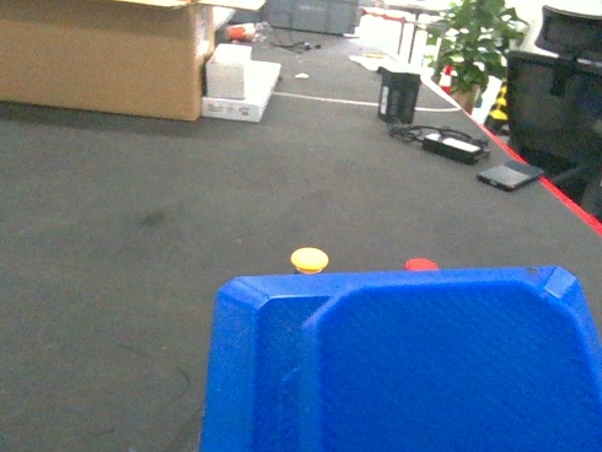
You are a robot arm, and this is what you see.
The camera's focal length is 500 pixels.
The spot at 177,397 has a depth from the camera of 45 cm.
The spot at 76,344 has a depth from the camera of 50 cm.
The spot at 297,233 has a depth from the camera of 75 cm.
